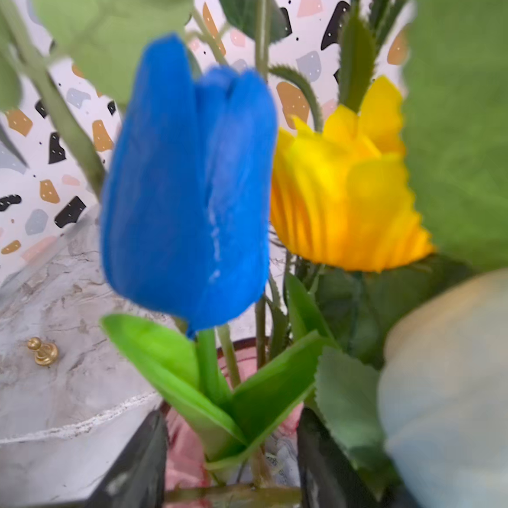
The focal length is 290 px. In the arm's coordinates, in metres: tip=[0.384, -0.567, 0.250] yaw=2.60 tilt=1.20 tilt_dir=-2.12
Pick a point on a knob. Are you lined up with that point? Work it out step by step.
Knob: pixel (43, 351)
Spot straight below the gripper: (230, 494)
Error right in the image ≈ -0.220 m
Error up in the image ≈ 0.125 m
Image right, in the arm's axes = (cos(yaw), sin(yaw)) = (cos(2.60), sin(2.60)) = (-0.857, 0.516)
Image up, in the arm's axes = (-sin(yaw), cos(yaw)) = (-0.516, -0.857)
Move = error right * image right + error up * image up = -0.220 * (-0.857, 0.516) + 0.125 * (-0.516, -0.857) = (0.124, -0.221) m
New position = tip + move = (0.384, -0.567) + (0.124, -0.221) = (0.508, -0.788) m
Length of the move = sqrt(0.124^2 + (-0.221)^2) = 0.253 m
Lined up (within 0.02 m)? 0.253 >= 0.02, so no
